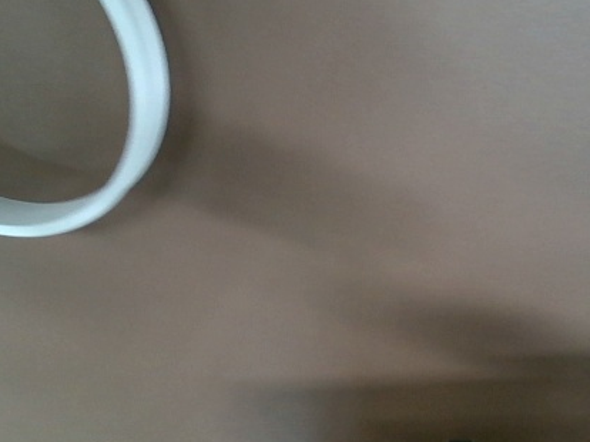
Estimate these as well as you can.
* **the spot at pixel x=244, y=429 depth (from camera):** 358 millimeters.
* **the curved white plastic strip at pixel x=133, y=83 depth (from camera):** 240 millimeters.
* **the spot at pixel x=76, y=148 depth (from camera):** 282 millimeters.
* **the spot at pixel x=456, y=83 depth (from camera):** 245 millimeters.
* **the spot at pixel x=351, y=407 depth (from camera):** 338 millimeters.
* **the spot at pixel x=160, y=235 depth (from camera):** 299 millimeters.
